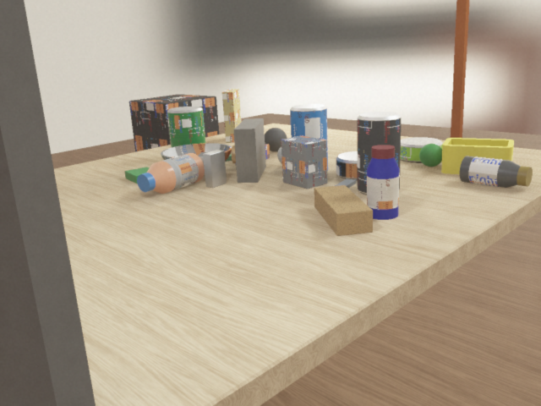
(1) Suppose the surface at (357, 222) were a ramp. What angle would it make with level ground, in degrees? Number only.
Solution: 90
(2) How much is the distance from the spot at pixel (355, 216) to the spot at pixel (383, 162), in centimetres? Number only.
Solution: 8.8
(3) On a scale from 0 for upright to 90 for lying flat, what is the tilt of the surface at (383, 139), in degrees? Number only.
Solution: 0
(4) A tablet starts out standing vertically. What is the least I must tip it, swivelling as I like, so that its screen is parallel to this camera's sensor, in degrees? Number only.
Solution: 17
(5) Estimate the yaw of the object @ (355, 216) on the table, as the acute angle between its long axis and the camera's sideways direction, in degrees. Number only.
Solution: 81
